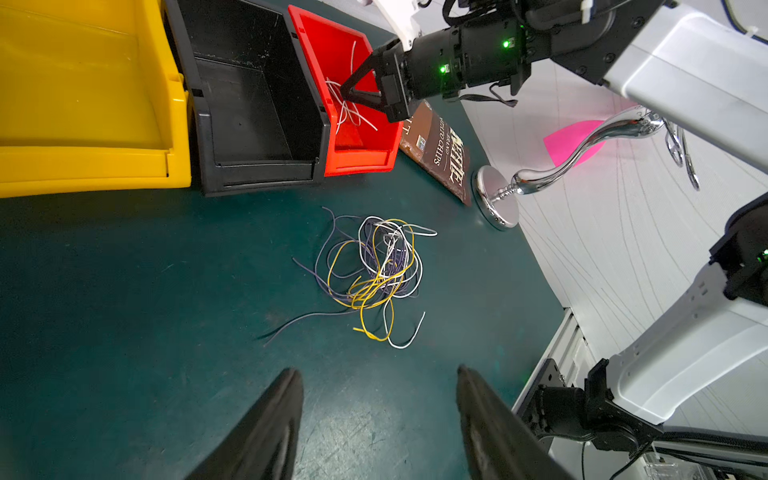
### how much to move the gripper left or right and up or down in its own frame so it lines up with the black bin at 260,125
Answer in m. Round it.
left: 0.14 metres / up: 0.05 metres

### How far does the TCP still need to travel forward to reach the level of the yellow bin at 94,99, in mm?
approx. 188 millimetres

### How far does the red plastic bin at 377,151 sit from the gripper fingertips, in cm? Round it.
approx. 30 centimetres

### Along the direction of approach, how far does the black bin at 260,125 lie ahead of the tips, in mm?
approx. 272 millimetres

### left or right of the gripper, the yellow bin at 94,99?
left

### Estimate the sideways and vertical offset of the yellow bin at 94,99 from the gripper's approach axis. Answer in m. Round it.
left: 0.24 metres / up: 0.08 metres

